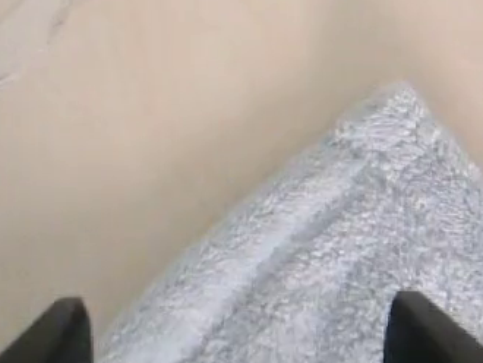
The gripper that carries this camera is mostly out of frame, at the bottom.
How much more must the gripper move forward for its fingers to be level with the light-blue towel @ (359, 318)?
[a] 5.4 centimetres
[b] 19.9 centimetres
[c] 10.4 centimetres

a

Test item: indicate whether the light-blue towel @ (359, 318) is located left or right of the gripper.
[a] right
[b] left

a

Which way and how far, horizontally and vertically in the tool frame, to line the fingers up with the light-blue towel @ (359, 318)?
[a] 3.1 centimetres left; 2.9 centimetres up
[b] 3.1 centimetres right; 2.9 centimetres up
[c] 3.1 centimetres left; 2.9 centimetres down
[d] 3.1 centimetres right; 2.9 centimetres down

d

